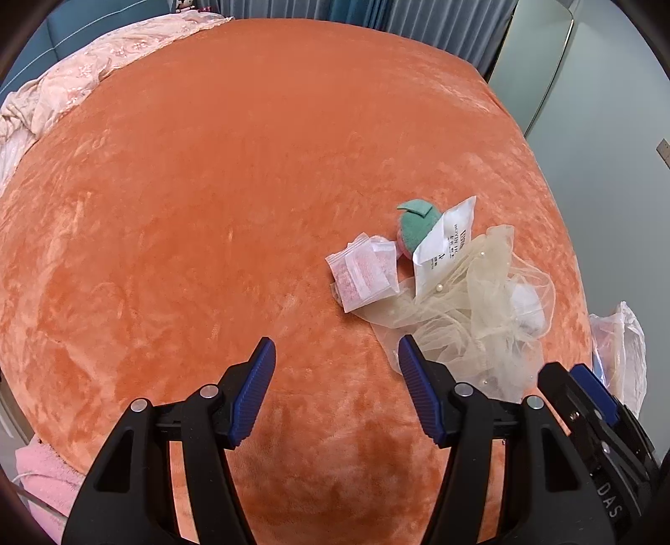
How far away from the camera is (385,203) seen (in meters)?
0.27

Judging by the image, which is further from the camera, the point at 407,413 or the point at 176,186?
the point at 176,186

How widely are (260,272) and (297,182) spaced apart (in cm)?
11.4

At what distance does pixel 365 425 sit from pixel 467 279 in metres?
0.13

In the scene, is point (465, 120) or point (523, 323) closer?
point (523, 323)

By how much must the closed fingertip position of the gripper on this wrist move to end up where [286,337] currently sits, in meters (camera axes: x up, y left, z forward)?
(-0.015, 0.037, 0.059)

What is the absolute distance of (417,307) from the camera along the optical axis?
0.18 metres

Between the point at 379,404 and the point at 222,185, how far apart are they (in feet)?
0.85

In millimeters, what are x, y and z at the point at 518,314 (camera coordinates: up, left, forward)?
(-37, -162, 185)

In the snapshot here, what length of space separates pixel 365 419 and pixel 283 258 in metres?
0.15

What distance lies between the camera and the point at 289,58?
1.573ft

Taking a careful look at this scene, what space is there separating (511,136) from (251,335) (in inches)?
26.42

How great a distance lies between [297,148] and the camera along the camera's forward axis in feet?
0.97

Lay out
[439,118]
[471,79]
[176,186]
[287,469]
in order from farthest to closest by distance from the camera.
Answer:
[471,79] > [439,118] > [176,186] > [287,469]

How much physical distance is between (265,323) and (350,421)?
0.10 metres

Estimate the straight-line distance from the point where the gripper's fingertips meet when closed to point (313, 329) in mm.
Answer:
69

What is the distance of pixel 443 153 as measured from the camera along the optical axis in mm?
341

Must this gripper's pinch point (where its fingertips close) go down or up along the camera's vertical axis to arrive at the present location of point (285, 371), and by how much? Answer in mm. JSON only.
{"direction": "down", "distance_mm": 38}

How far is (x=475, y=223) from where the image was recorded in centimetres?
28.1

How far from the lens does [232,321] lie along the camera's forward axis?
188mm

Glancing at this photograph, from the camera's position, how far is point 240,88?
0.37 meters

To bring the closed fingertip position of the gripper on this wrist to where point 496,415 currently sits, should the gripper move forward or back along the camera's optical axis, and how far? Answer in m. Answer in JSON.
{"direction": "back", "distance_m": 0.069}

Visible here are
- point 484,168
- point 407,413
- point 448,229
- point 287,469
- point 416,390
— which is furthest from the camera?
point 484,168

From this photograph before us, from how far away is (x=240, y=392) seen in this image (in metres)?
0.08

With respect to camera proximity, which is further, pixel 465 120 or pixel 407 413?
pixel 465 120

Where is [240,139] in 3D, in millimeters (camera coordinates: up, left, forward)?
(175, 126, 292)

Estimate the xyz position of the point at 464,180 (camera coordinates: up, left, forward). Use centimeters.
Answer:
(13.1, -18.2, 31.7)
